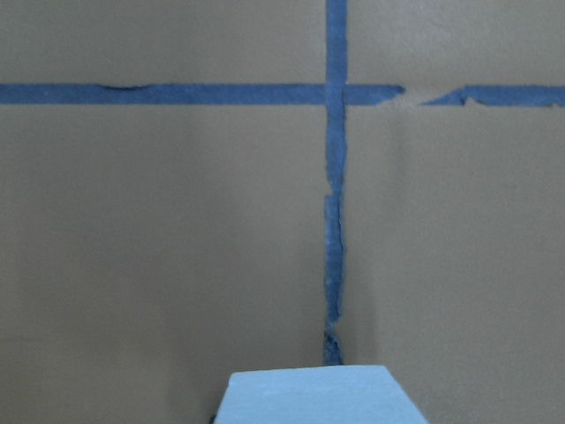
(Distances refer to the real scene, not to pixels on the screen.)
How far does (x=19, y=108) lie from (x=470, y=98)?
21.3cm

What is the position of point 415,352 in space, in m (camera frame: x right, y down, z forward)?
(0.060, 0.063, 0.186)

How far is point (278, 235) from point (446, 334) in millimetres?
88

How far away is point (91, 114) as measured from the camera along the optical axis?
19.4 centimetres

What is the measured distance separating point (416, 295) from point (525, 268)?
0.170ft

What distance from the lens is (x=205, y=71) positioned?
0.194 m

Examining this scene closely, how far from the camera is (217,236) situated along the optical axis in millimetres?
190

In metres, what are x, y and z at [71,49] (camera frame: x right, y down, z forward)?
(-0.101, -0.079, 0.196)

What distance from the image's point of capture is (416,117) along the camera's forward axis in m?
0.192

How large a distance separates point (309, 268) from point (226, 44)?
0.369 feet

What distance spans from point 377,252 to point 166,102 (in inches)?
4.76

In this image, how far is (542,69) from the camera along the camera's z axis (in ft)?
0.632

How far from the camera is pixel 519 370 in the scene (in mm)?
185

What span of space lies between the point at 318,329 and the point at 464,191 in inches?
3.65

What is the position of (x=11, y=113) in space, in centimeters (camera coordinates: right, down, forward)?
(-12.9, -4.8, 19.4)

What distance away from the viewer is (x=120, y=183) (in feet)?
0.631

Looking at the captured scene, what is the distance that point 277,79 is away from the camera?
194mm

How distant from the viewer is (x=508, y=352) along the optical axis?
7.31 inches
